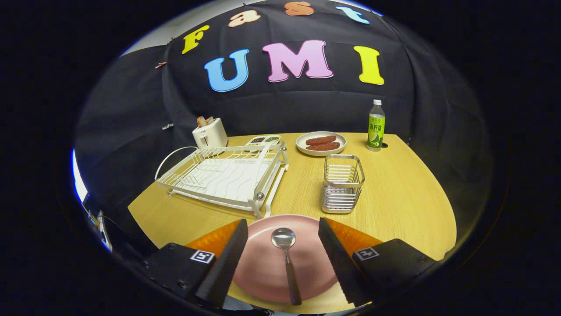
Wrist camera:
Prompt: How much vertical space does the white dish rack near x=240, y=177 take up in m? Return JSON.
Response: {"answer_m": 0.130}

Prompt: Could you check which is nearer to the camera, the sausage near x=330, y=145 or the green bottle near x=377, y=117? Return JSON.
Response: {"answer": "green bottle"}

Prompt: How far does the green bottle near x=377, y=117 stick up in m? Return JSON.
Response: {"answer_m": 0.194}

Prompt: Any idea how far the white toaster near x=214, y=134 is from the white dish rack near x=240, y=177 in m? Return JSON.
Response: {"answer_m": 0.302}

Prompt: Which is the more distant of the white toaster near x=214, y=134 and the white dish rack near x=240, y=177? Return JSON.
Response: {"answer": "white toaster"}

